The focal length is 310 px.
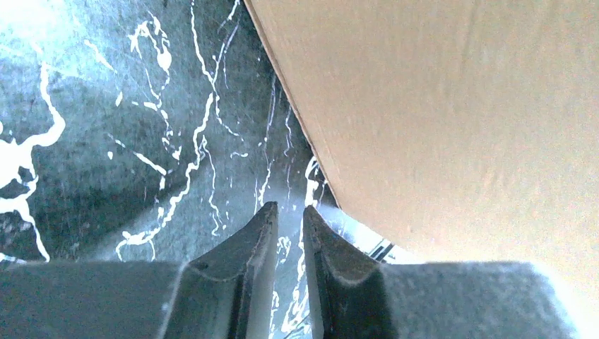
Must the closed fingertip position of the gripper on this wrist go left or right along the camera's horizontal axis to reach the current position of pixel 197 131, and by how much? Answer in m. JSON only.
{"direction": "left", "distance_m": 0.044}

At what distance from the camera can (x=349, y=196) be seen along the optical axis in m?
0.253

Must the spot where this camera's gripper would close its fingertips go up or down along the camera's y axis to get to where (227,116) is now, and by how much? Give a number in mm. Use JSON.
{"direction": "up", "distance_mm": 46}

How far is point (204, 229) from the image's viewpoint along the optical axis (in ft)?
0.570

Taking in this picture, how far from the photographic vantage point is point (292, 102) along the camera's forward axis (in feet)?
0.637

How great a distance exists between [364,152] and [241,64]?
0.082 m

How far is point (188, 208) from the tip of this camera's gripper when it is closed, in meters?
0.053

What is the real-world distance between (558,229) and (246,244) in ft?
0.388

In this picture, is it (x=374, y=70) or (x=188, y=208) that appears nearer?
(x=374, y=70)

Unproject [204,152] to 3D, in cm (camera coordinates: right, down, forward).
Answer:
(-4.5, -1.0, 15.4)

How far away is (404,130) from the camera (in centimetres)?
13.1

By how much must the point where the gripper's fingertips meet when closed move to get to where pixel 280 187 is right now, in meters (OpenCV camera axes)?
(-0.007, -0.007, 0.073)

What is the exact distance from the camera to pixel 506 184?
116 mm

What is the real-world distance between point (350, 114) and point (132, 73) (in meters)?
0.097

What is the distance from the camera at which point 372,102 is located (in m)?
0.131

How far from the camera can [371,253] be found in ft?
1.687

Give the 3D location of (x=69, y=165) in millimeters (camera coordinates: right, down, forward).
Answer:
(-80, -2, 107)

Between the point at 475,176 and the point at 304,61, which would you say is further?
the point at 304,61

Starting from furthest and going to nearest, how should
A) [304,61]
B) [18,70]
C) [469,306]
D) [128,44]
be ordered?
[304,61], [128,44], [18,70], [469,306]

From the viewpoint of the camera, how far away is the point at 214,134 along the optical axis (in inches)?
6.11

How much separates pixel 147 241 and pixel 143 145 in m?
0.048

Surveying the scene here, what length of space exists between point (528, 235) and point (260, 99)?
0.475 ft

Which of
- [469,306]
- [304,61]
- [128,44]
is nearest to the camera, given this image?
[469,306]

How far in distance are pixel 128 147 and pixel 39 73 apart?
0.038m

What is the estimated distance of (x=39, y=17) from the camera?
8.8 centimetres

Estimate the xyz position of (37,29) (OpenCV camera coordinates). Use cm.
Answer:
(-7.5, -4.2, 8.8)

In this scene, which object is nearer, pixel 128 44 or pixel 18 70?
pixel 18 70
